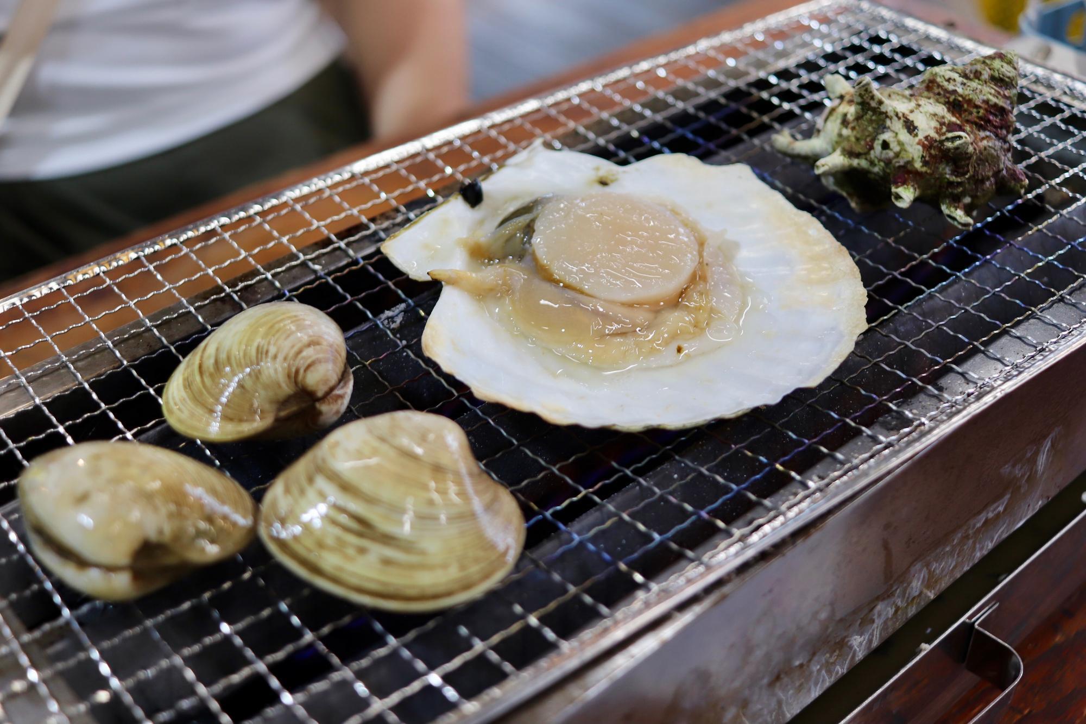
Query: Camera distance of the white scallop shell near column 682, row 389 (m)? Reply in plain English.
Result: Looks like 0.321 m.
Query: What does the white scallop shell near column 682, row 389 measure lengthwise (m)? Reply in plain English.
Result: 0.128 m end to end.
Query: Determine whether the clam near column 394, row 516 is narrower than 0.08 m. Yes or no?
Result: yes
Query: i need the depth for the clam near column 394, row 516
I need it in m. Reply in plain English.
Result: The depth is 0.271 m.
